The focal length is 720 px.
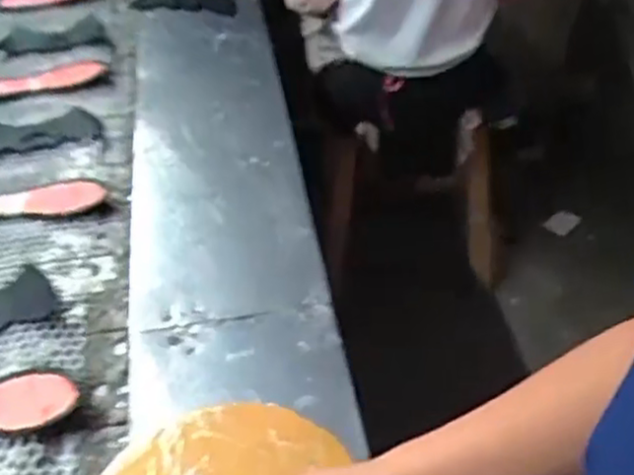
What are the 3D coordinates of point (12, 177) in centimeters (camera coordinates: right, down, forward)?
(-46.2, -9.0, 108.9)

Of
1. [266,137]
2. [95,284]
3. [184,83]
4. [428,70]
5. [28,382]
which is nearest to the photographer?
[28,382]

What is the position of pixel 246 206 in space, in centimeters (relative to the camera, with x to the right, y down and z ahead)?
(-9.6, -4.2, 97.8)

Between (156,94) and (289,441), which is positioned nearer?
(289,441)

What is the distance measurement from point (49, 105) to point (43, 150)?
0.100m

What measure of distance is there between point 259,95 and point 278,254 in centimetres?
41.3

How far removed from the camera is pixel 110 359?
0.838 m

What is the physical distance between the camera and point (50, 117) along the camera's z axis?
46.79 inches

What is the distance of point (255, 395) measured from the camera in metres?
0.780

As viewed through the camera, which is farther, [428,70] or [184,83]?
[428,70]

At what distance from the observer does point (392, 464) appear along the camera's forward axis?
47.1 centimetres

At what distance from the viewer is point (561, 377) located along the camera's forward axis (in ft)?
1.510

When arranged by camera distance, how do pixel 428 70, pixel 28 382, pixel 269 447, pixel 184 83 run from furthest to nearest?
1. pixel 428 70
2. pixel 184 83
3. pixel 28 382
4. pixel 269 447

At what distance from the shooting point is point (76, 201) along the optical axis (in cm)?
101.0

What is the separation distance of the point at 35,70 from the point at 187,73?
27.5 cm

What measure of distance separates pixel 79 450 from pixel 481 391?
5.139 feet

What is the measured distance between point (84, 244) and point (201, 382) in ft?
0.997

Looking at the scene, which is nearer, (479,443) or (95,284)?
(479,443)

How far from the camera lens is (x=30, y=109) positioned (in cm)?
119.6

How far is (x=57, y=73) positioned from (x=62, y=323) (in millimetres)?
561

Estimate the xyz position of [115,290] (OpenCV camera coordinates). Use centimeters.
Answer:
(-25.2, 6.6, 90.0)

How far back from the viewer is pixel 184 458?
0.651m

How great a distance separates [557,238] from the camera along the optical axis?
2021mm
